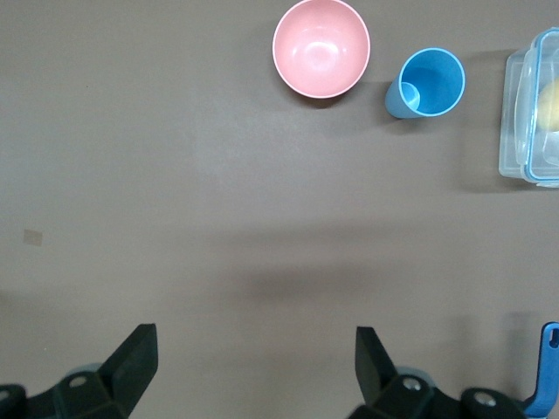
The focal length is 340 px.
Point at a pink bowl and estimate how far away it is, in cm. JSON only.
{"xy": [320, 47], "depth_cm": 50.4}
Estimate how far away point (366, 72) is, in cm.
52.1
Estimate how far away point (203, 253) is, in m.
0.56
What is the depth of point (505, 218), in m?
0.55
